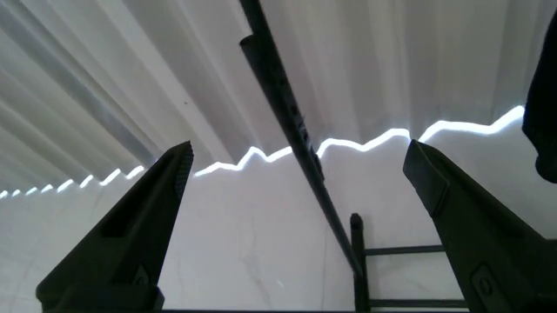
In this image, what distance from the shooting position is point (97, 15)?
0.870m

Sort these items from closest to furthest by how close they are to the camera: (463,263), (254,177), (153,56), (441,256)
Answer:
(463,263) < (441,256) < (153,56) < (254,177)

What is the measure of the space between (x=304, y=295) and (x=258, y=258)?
20.5 cm

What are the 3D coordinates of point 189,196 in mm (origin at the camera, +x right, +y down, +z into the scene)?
(-393, 173, 1268)

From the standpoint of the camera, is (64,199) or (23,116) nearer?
(23,116)

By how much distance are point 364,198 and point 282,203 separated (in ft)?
0.976

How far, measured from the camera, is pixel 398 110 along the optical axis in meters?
0.985

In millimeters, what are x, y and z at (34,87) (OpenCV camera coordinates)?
(-1016, -300, 1166)

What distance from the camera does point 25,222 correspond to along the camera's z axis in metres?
1.631

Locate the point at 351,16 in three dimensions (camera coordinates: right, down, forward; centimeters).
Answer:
(20.6, -39.6, 77.7)

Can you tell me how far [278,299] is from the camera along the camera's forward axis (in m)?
0.846

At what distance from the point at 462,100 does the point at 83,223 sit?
174.9cm

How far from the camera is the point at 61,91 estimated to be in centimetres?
116.9

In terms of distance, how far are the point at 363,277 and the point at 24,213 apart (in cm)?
199.2

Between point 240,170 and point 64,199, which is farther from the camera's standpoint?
point 64,199

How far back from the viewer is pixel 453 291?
0.707 metres

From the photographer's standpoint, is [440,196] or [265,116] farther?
[265,116]

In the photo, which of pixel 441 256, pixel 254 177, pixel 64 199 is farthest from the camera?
pixel 64 199

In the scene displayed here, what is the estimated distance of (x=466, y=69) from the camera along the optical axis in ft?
2.744

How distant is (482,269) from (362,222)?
808 mm

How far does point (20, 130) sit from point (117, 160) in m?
0.466

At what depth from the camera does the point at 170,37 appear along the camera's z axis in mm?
906

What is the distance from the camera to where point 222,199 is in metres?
1.192
